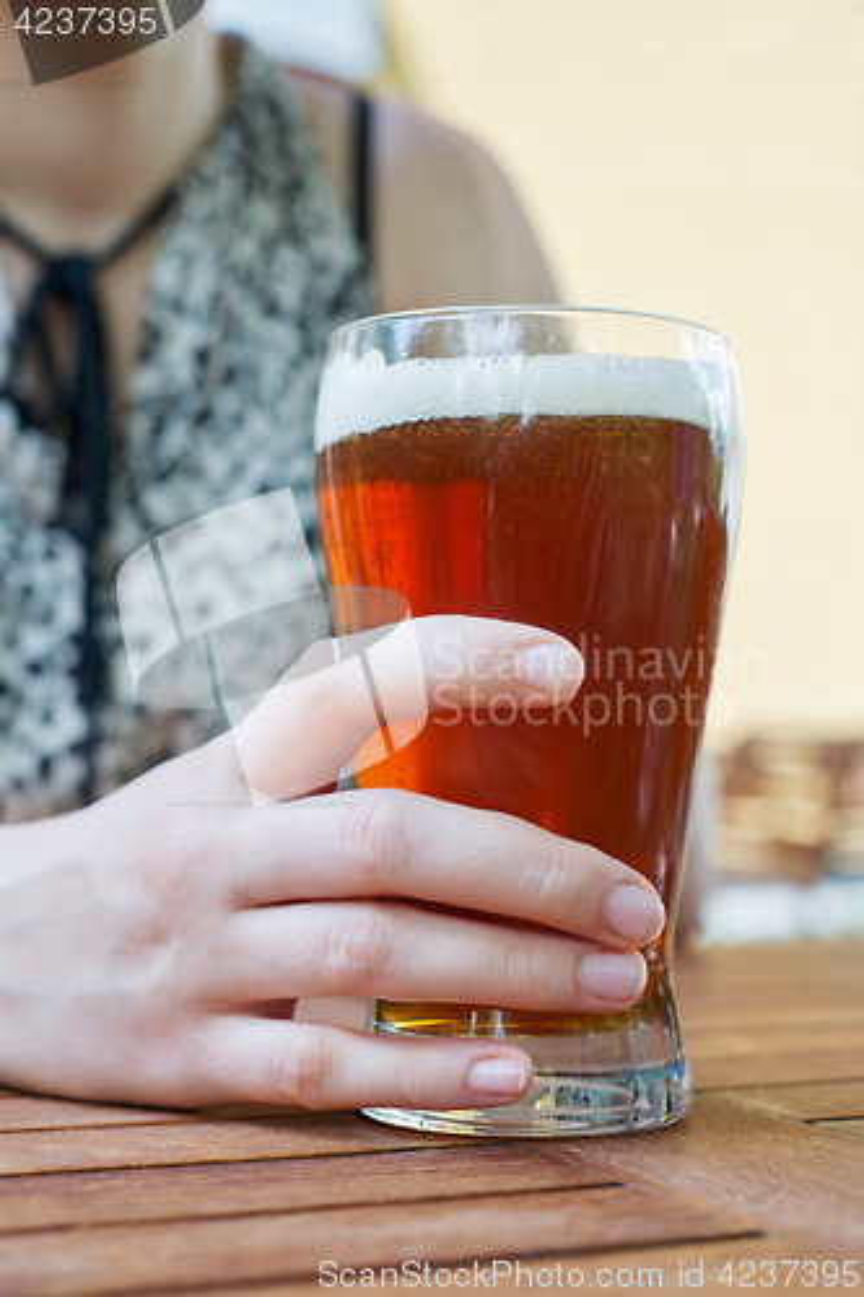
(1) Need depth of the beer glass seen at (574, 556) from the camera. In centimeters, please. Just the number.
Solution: 38.4
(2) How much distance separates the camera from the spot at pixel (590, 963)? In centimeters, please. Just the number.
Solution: 37.8
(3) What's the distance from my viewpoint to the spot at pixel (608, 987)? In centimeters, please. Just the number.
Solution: 37.8
